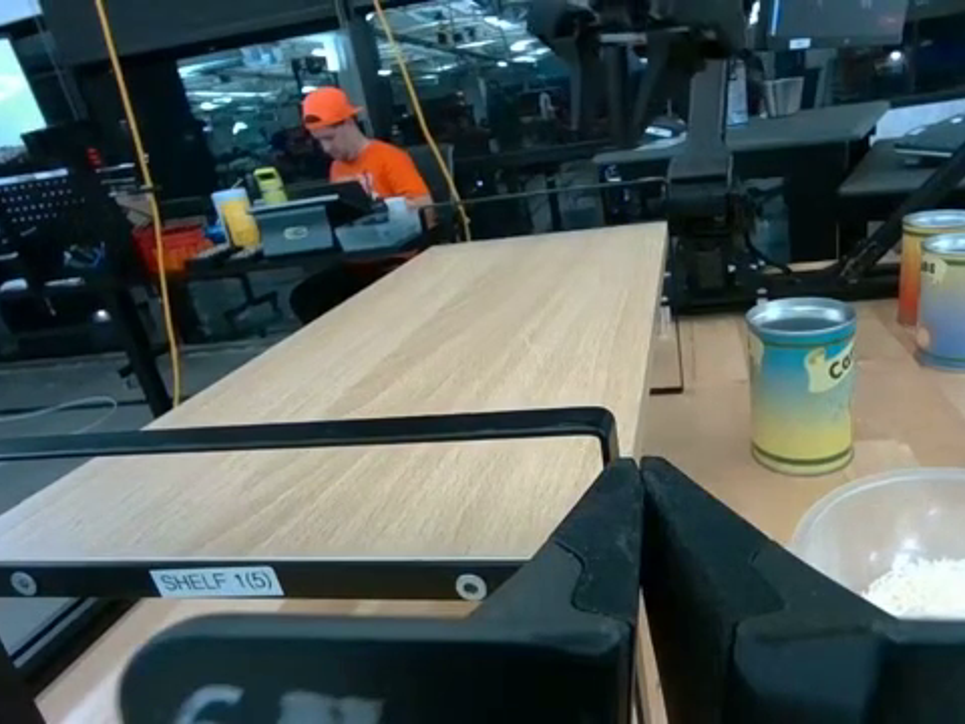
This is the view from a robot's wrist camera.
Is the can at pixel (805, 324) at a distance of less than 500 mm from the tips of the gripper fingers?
Yes

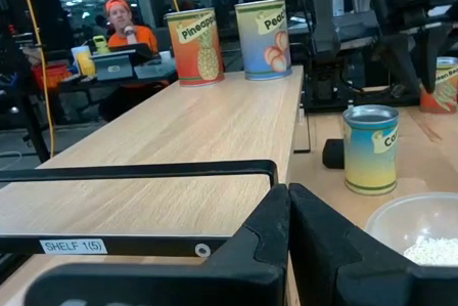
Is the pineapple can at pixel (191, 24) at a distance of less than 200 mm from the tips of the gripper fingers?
No

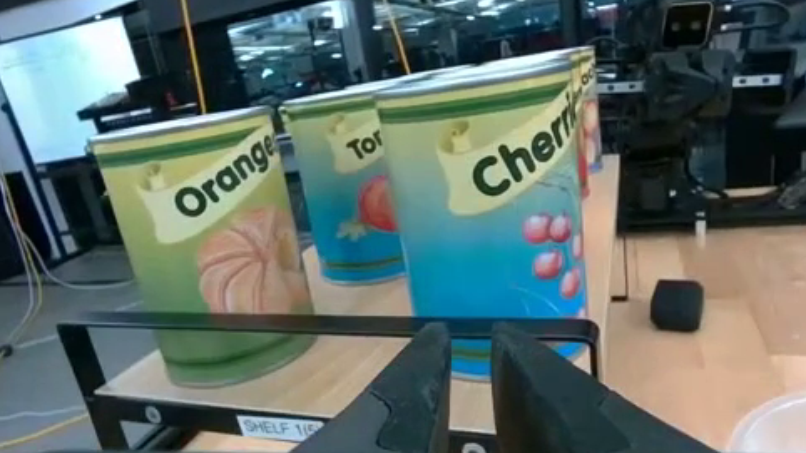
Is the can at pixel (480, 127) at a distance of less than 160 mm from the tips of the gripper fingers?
Yes

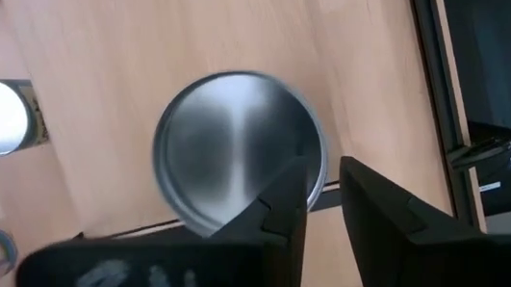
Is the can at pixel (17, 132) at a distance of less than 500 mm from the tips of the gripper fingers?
Yes

